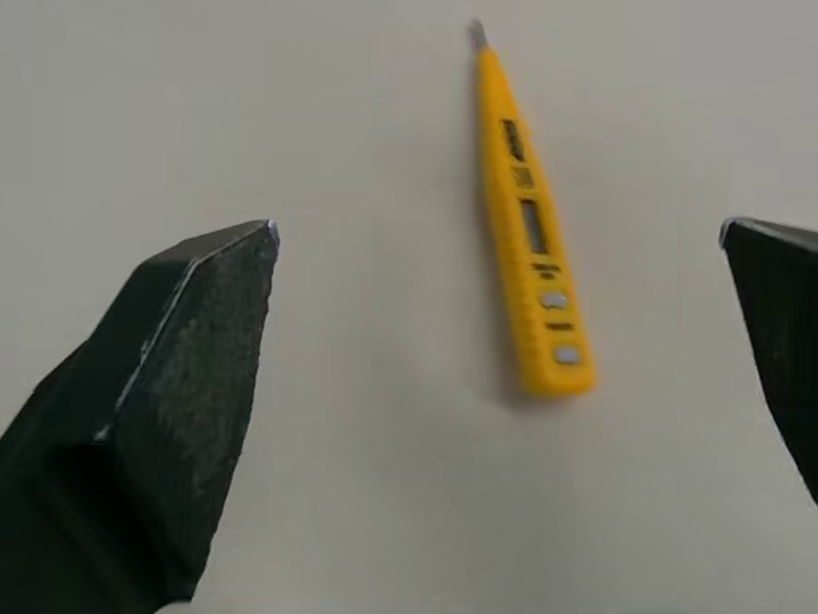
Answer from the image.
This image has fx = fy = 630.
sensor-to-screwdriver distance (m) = 0.15
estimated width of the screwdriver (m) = 0.02
